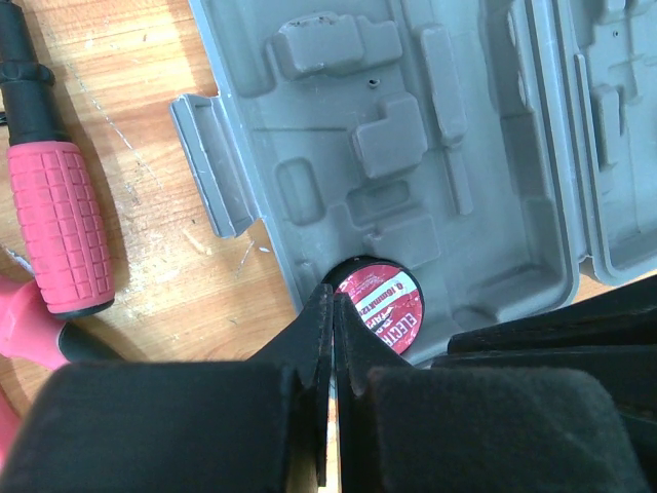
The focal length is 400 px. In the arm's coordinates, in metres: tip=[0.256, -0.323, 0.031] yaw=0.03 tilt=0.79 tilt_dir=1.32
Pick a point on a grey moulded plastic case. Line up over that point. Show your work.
Grey moulded plastic case: at (446, 138)
Going straight down, the gripper lands at: (321, 288)
Error right in the image ≈ 0.046 m
Error up in the image ≈ 0.062 m
Image right, in the arm's axes = (cos(yaw), sin(yaw)) = (cos(0.03), sin(0.03)) = (1.000, 0.030)
Image up, in the arm's axes = (-sin(yaw), cos(yaw)) = (-0.030, 1.000)
Move = error right * image right + error up * image up = 0.046 * (1.000, 0.030) + 0.062 * (-0.030, 1.000) = (0.044, 0.063) m
New position = tip + move = (0.256, -0.323) + (0.044, 0.063) = (0.300, -0.260) m
Length of the move = sqrt(0.044^2 + 0.063^2) = 0.077 m
Lined up already (within 0.02 m)? 0.077 >= 0.02, so no
